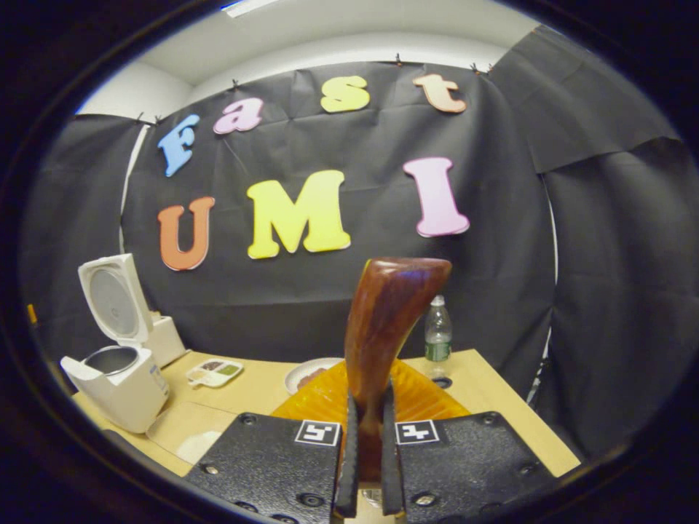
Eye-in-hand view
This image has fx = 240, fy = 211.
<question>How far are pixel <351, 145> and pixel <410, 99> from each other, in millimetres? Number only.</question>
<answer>344</answer>
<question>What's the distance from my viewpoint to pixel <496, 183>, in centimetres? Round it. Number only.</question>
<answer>64</answer>
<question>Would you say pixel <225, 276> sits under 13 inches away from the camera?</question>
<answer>no</answer>
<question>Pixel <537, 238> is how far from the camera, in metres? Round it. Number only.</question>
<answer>0.62</answer>
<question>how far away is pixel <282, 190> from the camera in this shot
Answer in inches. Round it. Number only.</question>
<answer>29</answer>
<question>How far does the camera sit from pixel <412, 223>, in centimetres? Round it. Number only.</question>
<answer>68</answer>
